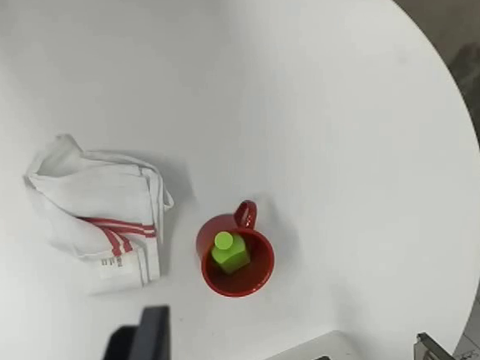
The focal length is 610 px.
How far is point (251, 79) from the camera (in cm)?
71.8
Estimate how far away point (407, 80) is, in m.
0.73
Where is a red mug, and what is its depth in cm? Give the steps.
Pixel: (235, 285)
Edges: (219, 215), (250, 293)
Size in pixels = √((250 − 219)² + (293 − 215)²) = 84 px
Physical size ≈ 11.2 cm
Depth = focal length × physical size / size in pixels = 610 × 11.2 / 84 = 81.3 cm
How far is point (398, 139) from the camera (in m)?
0.77
